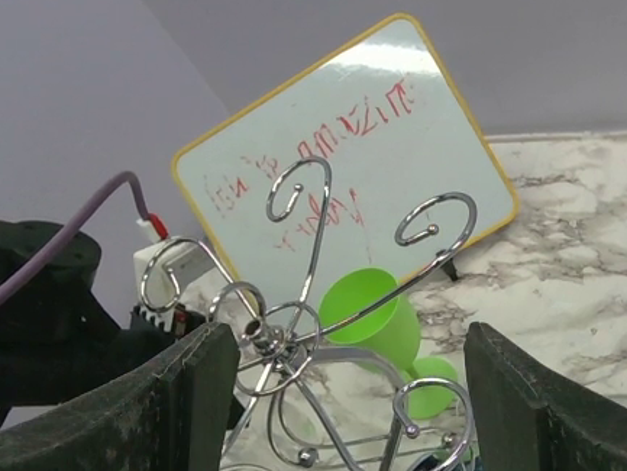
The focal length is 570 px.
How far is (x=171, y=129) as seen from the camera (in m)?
0.996

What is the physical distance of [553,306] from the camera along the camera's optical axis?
588mm

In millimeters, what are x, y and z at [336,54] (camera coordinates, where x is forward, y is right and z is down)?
(680, 28, -213)

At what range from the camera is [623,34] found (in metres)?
0.616

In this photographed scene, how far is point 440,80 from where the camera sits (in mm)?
662

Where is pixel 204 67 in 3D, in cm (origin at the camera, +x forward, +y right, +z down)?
(101.8, -18.6, -29.0)

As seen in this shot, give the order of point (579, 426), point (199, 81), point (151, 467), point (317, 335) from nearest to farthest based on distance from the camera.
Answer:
point (579, 426) → point (151, 467) → point (317, 335) → point (199, 81)

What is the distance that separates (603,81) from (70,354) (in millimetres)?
648

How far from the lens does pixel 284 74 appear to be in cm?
94.0

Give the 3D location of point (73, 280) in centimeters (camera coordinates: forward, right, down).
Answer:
(35.3, -14.3, 2.7)

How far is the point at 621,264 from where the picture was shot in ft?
1.900

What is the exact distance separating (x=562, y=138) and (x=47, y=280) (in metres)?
0.655

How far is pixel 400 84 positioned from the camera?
67.0 cm

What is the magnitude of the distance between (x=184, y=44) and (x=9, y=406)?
0.755 meters

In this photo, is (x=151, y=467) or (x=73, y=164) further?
(x=73, y=164)

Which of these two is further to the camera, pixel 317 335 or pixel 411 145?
pixel 411 145

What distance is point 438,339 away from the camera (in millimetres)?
639

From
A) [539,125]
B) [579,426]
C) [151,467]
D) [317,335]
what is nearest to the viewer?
[579,426]

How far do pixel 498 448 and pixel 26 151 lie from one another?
851mm

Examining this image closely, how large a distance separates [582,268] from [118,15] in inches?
30.41

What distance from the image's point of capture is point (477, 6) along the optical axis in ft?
2.228

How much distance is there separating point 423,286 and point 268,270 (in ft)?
0.638
